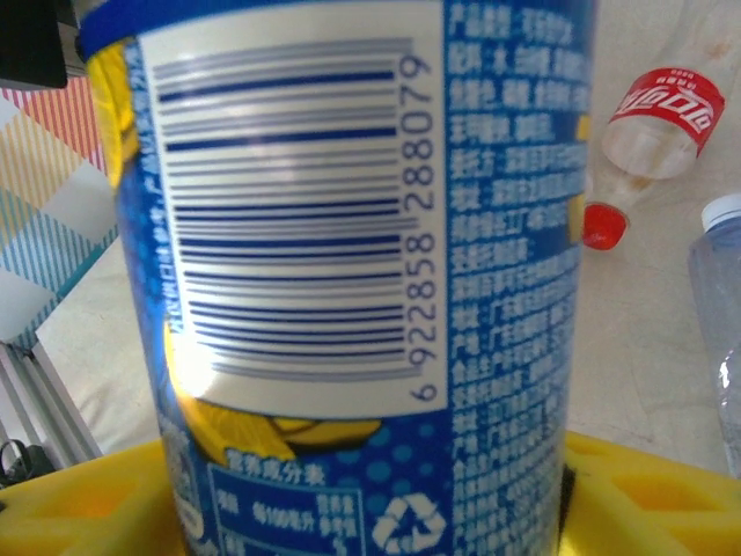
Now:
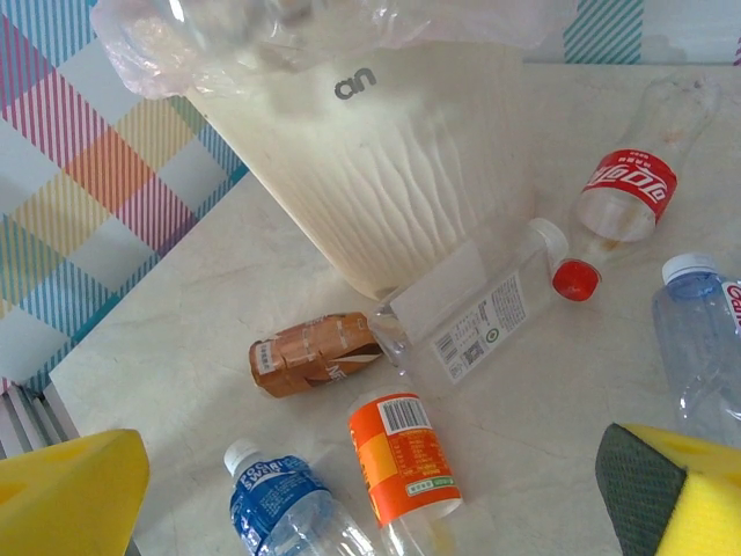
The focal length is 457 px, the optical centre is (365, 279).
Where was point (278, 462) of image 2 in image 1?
hidden
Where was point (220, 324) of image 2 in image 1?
hidden
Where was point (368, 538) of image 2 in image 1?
hidden
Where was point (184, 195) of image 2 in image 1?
hidden
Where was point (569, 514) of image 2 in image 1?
hidden
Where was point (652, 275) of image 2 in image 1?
[689, 218]
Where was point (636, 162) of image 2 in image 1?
[678, 83]
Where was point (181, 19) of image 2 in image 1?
out of view
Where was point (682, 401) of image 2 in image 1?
[723, 366]
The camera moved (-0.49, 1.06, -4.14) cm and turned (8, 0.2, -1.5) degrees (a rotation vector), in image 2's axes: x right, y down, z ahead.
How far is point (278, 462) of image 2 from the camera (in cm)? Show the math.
Same point in image 1: hidden, so can't triangulate
Estimated depth ≈ 34.1 cm
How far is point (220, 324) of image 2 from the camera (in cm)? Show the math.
Same point in image 1: hidden, so can't triangulate
Estimated depth ≈ 53.1 cm
